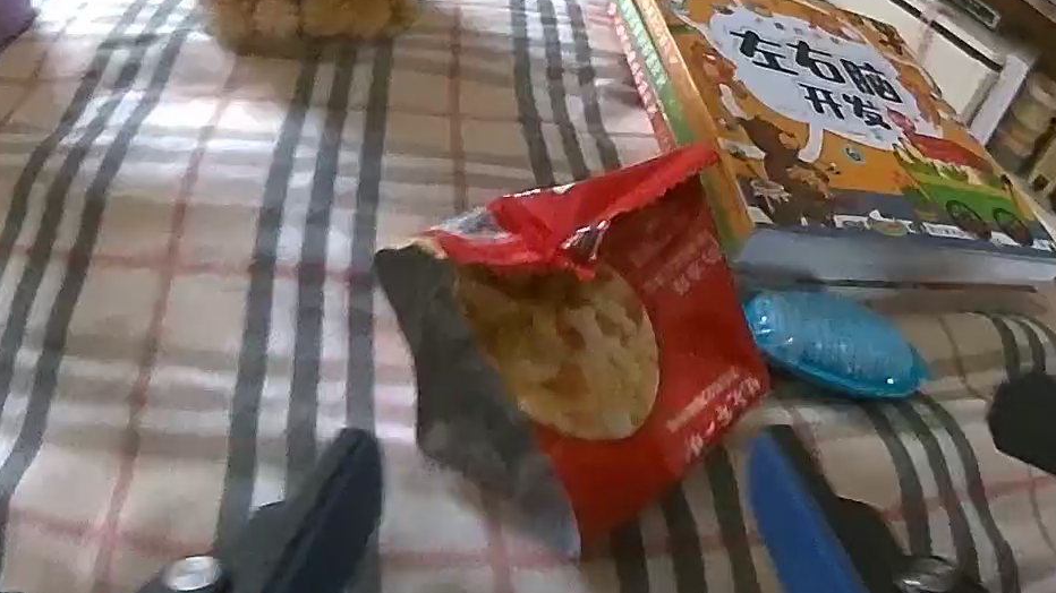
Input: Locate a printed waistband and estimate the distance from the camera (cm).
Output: no printed waistband in view
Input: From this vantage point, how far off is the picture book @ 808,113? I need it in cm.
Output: 23.7 centimetres
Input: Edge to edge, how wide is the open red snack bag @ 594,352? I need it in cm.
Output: 6.9 centimetres
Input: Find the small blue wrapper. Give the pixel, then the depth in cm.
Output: 833,343, 17.8 centimetres
